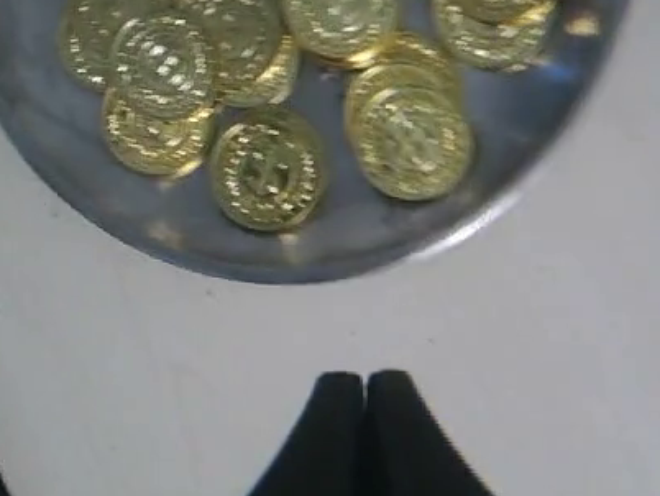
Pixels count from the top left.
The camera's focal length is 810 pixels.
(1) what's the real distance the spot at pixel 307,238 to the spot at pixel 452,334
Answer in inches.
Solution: 2.0 inches.
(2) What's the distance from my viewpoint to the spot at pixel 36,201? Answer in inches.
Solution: 10.3 inches.
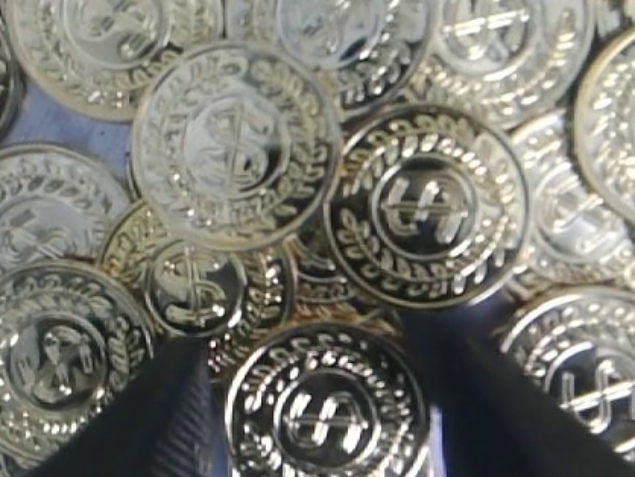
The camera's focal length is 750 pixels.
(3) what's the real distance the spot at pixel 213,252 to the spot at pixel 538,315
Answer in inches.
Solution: 2.1 inches.
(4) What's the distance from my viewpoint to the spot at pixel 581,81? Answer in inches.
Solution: 4.6 inches.
